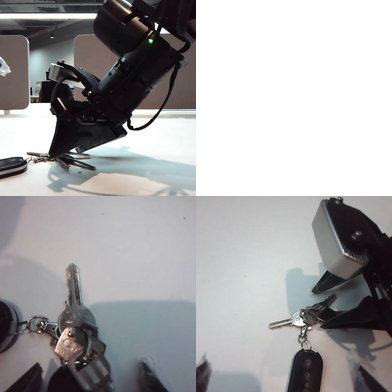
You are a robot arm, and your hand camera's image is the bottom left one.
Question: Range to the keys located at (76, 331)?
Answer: 11.2 cm

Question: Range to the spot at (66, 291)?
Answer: 12.9 cm

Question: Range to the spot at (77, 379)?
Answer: 9.9 cm

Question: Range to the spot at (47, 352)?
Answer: 12.0 cm

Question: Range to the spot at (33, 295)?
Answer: 13.4 cm

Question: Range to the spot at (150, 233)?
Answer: 12.8 cm

